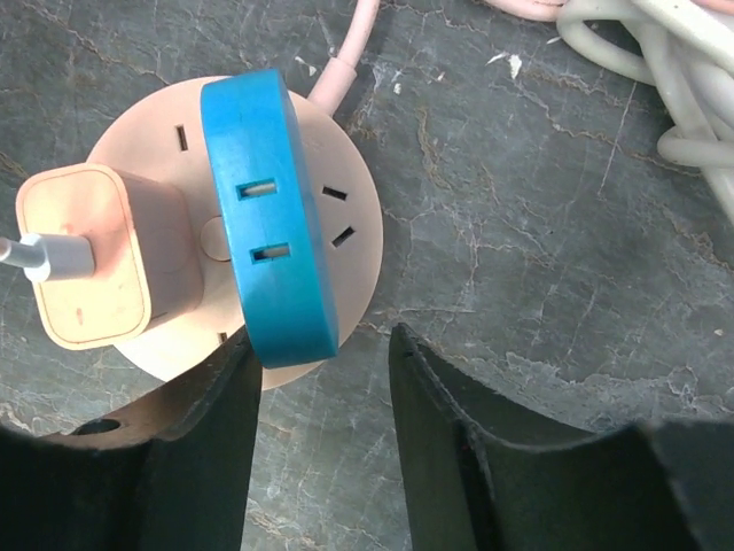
Seen from the camera, the spot at (210, 411) lies at a depth of 3.2 inches.
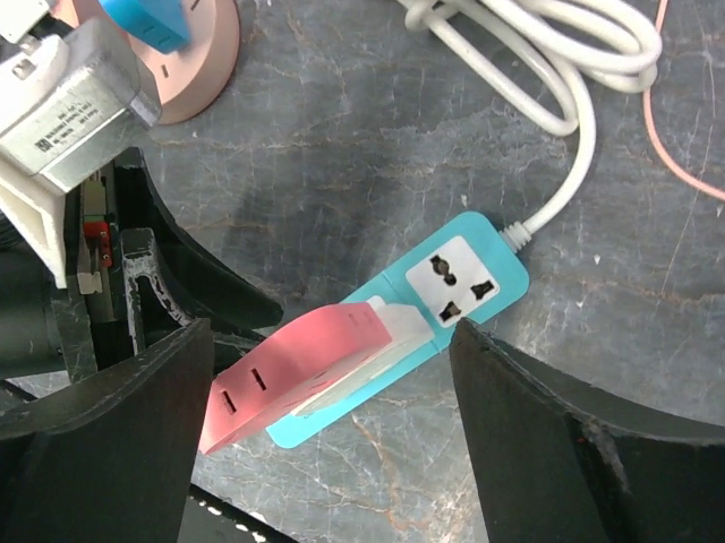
Seen from the camera, the spot at (476, 138) lies at a depth of 10.4 inches.
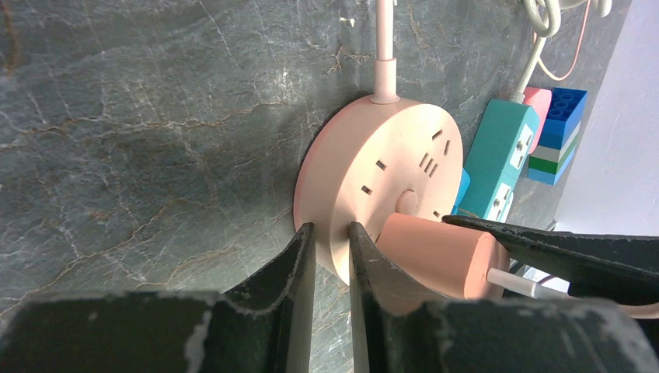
Seen from the camera, the spot at (43, 215) lies at a depth of 3.7 inches.
